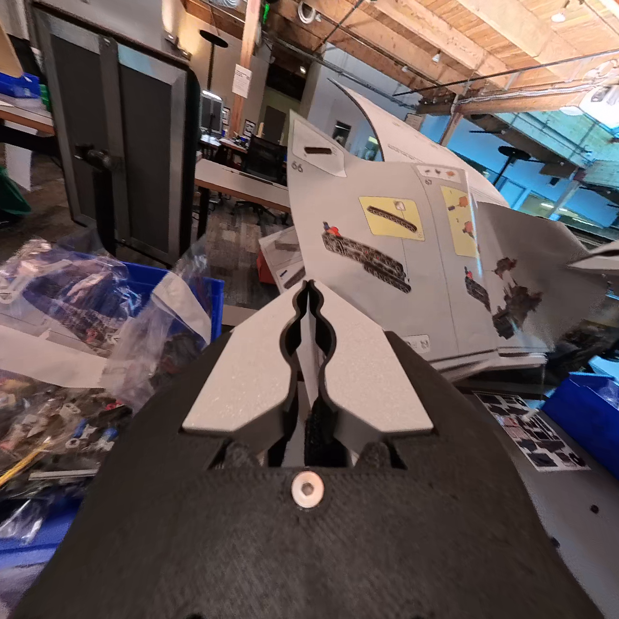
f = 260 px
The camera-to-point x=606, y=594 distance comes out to 29.9 centimetres.
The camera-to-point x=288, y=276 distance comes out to 20.8 centimetres.
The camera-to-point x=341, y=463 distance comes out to 30.5 centimetres.
